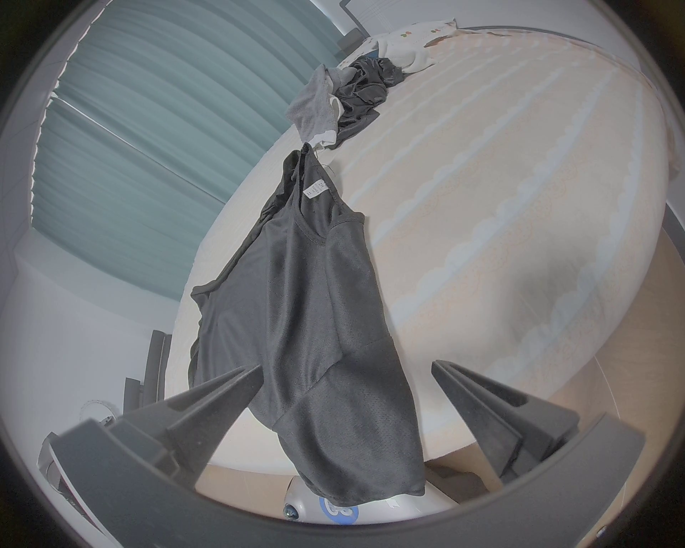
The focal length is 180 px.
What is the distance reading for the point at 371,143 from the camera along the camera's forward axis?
0.26 metres

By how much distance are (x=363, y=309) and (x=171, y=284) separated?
8.835ft

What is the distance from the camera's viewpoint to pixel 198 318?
0.50 meters

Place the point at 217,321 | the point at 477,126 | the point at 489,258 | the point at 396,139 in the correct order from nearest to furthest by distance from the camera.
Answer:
the point at 489,258, the point at 477,126, the point at 396,139, the point at 217,321

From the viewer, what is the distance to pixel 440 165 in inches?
6.40

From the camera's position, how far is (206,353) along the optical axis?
33.7 centimetres

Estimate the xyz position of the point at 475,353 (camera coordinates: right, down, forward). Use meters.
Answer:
(0.082, 0.049, 0.094)

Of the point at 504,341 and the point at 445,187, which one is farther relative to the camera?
the point at 445,187

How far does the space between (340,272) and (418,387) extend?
0.11 m

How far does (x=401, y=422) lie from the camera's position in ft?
0.31

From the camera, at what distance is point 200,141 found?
40.12 inches

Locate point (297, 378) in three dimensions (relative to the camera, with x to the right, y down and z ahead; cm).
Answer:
(-4.3, 10.1, 16.4)

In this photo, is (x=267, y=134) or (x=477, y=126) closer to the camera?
(x=477, y=126)

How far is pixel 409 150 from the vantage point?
0.20 m

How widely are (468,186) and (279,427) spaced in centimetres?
28.0

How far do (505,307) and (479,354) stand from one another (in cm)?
3.3

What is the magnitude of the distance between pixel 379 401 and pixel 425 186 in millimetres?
191

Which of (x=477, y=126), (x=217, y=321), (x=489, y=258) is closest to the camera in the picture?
(x=489, y=258)

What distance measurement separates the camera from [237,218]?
0.63 m

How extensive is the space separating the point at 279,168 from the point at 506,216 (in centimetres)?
62.3

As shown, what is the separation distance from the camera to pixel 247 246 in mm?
391

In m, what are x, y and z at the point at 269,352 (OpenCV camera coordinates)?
(-0.078, 0.085, 0.183)
